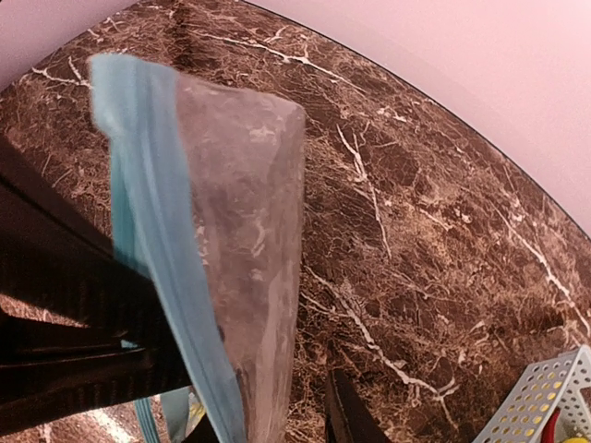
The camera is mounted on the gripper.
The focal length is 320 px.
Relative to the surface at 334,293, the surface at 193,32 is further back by 0.135 m.
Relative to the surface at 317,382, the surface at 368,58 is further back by 0.228 m.
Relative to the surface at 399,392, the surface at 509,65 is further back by 0.087 m.
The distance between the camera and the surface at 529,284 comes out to 0.319 m.
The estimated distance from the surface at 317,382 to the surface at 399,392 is 0.080 m.
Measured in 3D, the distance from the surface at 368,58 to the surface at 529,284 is 0.425 m.
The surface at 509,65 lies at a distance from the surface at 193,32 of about 0.473 m.
